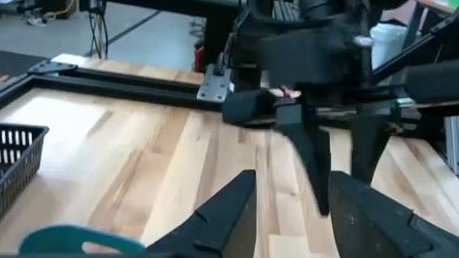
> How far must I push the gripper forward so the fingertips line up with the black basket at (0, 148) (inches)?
9.9
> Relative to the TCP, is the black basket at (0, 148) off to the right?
no
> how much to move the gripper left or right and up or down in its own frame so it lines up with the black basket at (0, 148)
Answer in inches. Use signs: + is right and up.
(-12.3, -3.8)
